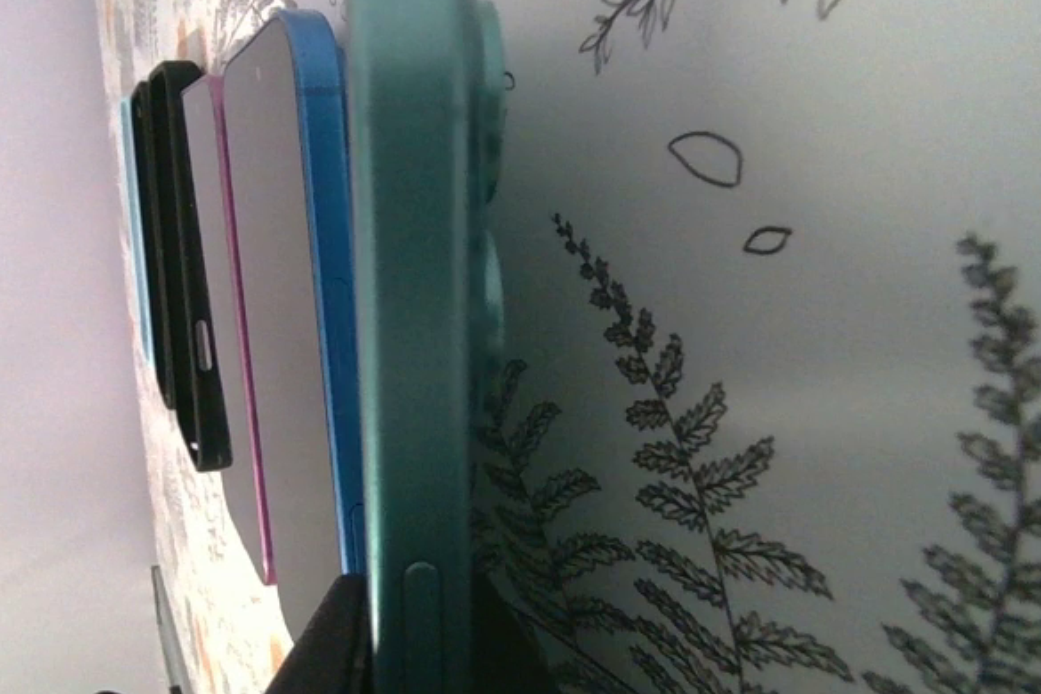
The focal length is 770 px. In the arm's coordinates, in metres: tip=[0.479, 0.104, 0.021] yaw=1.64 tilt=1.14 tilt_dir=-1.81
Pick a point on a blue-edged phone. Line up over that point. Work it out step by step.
Blue-edged phone: at (282, 79)
Spot straight below the gripper: (520, 596)
Error right in the picture ≈ -0.054 m
Error up in the picture ≈ 0.074 m
Picture right, in the arm's axes = (cos(yaw), sin(yaw)) = (cos(1.64), sin(1.64)) = (-0.069, 0.998)
Picture up, in the arm's axes = (-sin(yaw), cos(yaw)) = (-0.998, -0.069)
Move = error right × picture right + error up × picture up = -0.054 × (-0.069, 0.998) + 0.074 × (-0.998, -0.069) = (-0.070, -0.059) m
Target = tip + move = (0.479, 0.104) + (-0.070, -0.059) = (0.409, 0.045) m
Distance to move = √((-0.070)² + (-0.059)²) = 0.092 m
Lined up before the move (within 0.02 m)? 0.092 ≥ 0.02, so no
